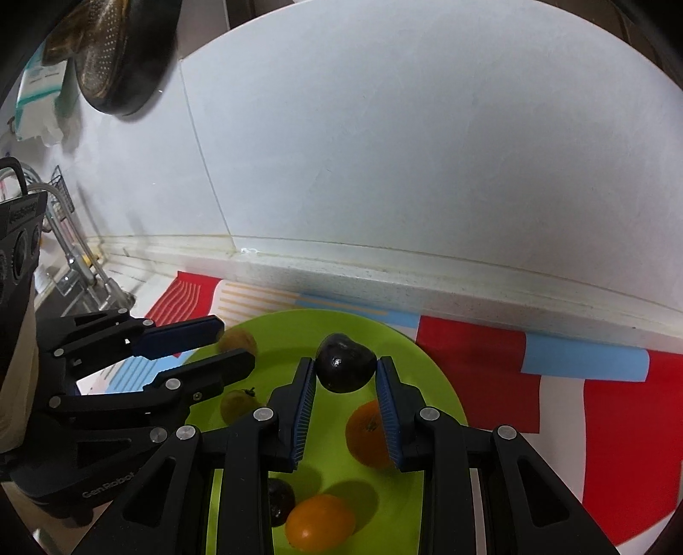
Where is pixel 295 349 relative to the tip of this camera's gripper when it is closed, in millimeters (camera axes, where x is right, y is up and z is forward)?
(-38, -5, 61)

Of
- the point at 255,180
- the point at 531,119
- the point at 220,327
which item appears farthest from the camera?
the point at 255,180

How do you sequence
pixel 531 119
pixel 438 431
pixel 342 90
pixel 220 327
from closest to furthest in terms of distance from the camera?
pixel 438 431
pixel 531 119
pixel 342 90
pixel 220 327

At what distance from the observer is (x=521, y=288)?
0.16m

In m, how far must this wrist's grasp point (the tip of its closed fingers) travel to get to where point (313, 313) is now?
0.08

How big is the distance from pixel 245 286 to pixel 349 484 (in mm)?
199

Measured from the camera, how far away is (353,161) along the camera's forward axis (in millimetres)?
150

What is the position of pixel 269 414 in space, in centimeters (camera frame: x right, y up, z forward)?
(-2.4, -3.8, 7.5)

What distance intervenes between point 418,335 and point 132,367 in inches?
10.90

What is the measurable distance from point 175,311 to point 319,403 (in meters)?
0.20

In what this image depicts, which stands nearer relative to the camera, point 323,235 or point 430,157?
point 430,157

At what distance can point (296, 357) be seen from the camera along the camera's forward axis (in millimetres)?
189

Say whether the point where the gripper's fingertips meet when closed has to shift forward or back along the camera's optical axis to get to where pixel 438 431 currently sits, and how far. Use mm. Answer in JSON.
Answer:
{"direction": "back", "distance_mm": 65}

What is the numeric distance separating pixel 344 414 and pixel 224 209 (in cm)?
20.2

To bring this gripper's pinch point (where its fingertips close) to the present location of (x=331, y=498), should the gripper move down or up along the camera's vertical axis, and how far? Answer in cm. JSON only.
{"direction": "down", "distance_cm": 6.5}

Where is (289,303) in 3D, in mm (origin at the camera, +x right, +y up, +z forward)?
(-48, -9, 225)

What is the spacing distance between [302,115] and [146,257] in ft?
1.14

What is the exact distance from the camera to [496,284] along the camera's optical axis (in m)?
0.17

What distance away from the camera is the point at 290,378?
18.1cm

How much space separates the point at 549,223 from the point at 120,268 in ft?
2.06

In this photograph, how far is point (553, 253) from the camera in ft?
0.45

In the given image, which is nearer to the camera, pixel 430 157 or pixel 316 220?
pixel 430 157

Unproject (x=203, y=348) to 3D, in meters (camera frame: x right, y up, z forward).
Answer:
(-0.115, -0.044, 0.188)

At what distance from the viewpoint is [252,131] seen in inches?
6.06

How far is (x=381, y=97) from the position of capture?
0.378 ft

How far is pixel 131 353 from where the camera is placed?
110 millimetres

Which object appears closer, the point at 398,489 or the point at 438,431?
the point at 438,431
